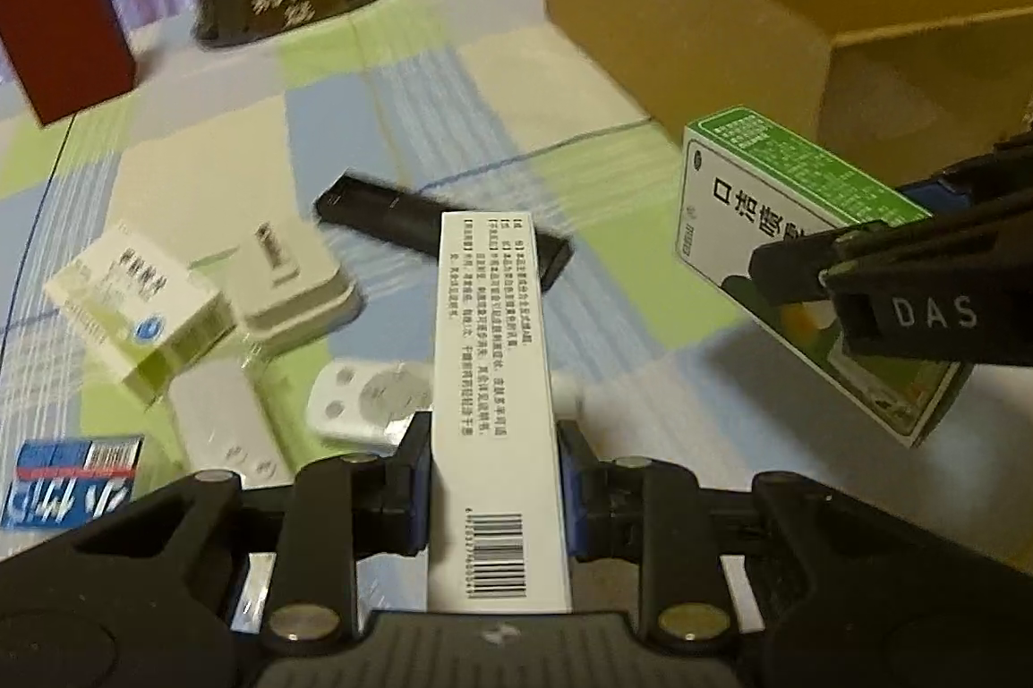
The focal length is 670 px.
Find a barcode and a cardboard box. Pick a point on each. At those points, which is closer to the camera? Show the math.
Barcode: pixel (495, 556), depth ≈ 11.3 cm
Cardboard box: pixel (767, 3), depth ≈ 27.0 cm
Depths: 11.3 < 27.0
Answer: barcode
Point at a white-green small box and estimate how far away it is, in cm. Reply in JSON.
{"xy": [140, 307], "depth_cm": 32.0}
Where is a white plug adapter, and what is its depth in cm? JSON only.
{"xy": [288, 280], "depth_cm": 32.0}
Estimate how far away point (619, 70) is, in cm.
45.2
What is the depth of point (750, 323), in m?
0.309
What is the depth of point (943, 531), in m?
0.219
